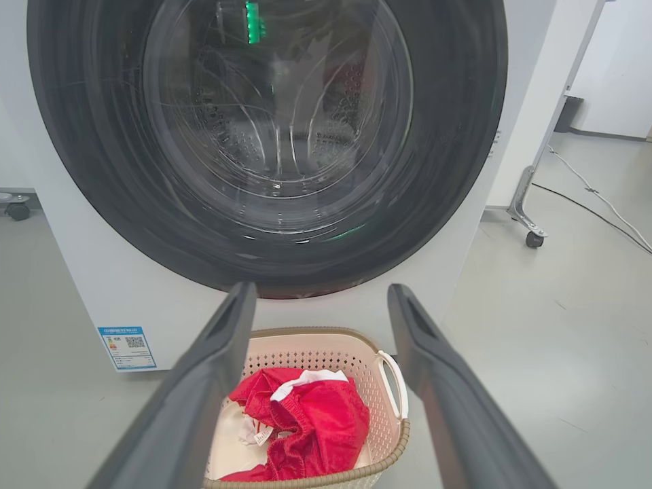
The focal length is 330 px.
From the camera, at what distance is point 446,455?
61 mm

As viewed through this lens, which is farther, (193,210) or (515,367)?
(515,367)

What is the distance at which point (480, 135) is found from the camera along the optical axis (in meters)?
0.353

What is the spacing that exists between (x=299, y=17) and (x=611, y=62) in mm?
3275

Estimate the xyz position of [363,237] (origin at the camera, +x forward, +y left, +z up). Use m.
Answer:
(0.431, -0.049, 0.006)

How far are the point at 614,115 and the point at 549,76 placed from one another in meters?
2.536

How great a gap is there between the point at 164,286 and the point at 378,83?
15.27 inches

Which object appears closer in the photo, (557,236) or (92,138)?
(92,138)

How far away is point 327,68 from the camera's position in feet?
1.215

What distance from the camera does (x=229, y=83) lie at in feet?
1.219

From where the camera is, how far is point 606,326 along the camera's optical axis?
794mm

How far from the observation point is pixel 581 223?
1.284 m

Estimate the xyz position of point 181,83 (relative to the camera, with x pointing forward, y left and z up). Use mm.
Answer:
(355, 157, 175)

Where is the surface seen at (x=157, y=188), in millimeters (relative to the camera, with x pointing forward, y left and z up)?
(380, 194, 63)

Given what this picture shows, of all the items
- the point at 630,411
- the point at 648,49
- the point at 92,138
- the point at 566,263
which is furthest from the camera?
the point at 648,49

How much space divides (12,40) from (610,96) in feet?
11.825

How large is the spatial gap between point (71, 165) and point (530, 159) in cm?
122.7

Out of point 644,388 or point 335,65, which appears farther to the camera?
point 644,388

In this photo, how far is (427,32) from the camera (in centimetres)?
31.6

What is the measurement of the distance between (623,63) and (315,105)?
130.55 inches

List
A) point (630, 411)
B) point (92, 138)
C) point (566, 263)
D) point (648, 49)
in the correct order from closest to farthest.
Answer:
1. point (92, 138)
2. point (630, 411)
3. point (566, 263)
4. point (648, 49)

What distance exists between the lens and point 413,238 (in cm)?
42.5

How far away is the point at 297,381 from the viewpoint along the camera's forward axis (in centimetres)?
46.2
